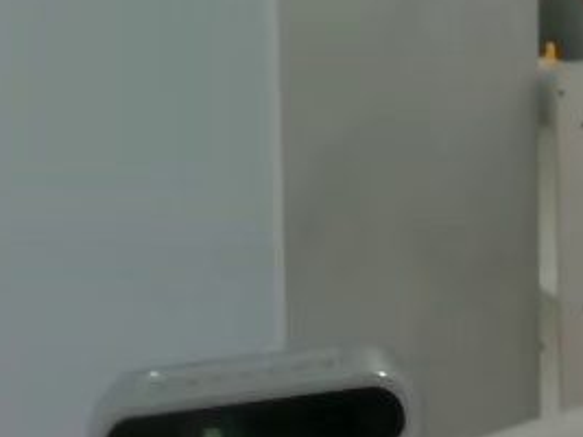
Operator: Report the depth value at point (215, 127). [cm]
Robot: 80.0
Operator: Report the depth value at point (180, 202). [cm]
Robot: 80.4
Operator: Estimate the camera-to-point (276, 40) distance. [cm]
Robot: 80.1
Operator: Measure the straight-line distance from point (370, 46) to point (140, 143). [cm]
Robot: 103.7
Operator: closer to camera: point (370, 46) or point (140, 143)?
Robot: point (140, 143)
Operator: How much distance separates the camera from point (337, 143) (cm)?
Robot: 181.0
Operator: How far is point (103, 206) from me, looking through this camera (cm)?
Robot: 79.9
